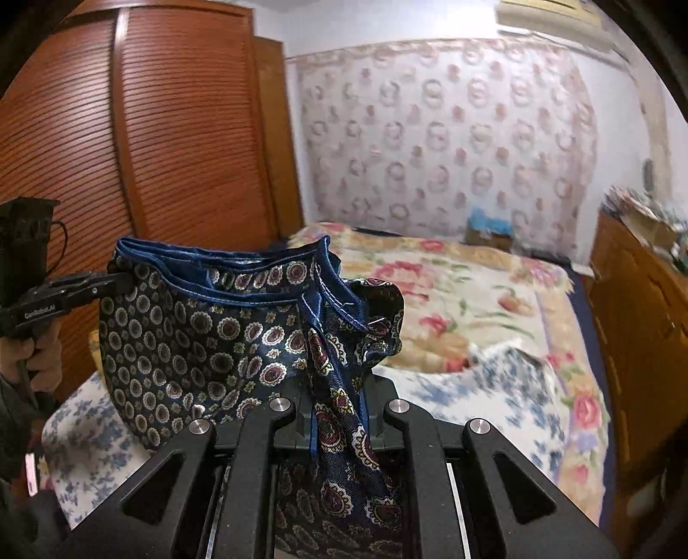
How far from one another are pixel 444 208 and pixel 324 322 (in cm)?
194.3

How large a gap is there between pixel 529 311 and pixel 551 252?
3.767 feet

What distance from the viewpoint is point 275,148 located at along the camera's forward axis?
6.174 feet

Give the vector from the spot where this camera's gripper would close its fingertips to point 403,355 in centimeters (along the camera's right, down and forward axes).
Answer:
(17.2, 14.8, 53.5)

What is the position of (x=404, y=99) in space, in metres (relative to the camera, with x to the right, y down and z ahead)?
(0.475, -1.318, 1.500)

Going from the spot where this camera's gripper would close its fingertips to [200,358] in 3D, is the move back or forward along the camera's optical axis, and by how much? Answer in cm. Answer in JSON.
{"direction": "forward", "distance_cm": 2.9}

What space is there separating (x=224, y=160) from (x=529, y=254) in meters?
1.918

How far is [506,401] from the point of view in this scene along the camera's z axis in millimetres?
239

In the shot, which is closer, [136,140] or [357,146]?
[136,140]

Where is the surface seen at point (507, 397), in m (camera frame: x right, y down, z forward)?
(0.199, 0.131, 0.243)

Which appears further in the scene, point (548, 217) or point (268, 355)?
point (548, 217)

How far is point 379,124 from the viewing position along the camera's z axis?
5.535 feet

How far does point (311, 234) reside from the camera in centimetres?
141.7

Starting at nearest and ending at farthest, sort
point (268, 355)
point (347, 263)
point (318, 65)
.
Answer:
point (268, 355) → point (347, 263) → point (318, 65)

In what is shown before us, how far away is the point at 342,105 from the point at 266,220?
1200 mm

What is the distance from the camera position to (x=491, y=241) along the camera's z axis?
1455mm

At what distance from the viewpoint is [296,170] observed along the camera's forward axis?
2.193 meters

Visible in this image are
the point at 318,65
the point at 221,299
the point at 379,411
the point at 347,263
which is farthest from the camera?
the point at 318,65

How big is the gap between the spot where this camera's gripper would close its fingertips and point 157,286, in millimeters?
153

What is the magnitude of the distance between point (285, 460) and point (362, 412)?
0.029 metres

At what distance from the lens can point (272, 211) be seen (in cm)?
136.6

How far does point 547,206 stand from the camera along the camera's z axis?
133.1 cm

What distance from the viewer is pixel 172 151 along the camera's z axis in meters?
0.792

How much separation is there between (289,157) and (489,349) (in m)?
2.068

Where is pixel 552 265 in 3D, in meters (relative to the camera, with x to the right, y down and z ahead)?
(1.040, -0.094, 0.965)

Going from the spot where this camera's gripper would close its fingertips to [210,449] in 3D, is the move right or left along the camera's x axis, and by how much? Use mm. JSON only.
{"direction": "left", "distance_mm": 36}

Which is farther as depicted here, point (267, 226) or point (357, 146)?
point (357, 146)
